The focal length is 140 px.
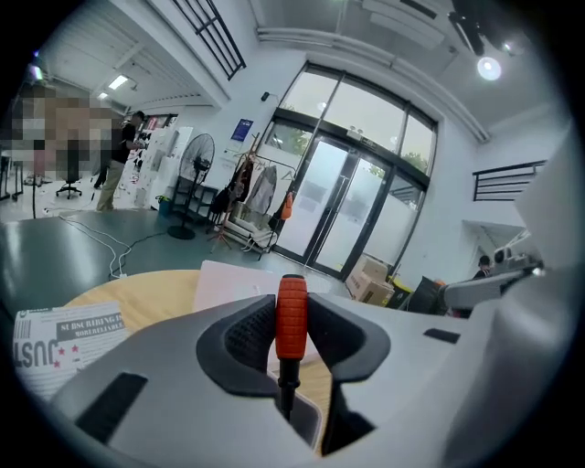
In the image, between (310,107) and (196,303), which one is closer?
(196,303)

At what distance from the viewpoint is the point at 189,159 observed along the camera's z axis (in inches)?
75.62

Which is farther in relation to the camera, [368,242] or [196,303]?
[368,242]

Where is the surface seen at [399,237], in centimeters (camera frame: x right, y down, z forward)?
(218.1, 15.6, 232.3)

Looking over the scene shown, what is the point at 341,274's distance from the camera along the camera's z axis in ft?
8.159

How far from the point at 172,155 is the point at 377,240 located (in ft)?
13.627

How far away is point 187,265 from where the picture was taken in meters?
1.201

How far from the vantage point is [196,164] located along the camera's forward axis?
146.2 centimetres

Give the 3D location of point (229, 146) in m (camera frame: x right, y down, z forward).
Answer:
(-1.080, -1.477, 2.123)

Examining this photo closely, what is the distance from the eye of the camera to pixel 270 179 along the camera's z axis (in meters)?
2.069

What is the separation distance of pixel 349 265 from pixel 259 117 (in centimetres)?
319.6

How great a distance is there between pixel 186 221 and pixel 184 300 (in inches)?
97.45

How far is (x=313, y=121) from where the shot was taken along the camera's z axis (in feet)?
7.073

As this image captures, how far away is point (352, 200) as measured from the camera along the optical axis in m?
2.327

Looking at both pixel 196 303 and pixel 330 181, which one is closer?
pixel 196 303

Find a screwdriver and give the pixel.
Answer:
(292, 316)

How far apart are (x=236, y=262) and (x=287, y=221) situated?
1175 mm

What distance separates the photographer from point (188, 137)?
181.5 centimetres

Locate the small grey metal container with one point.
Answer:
(307,419)
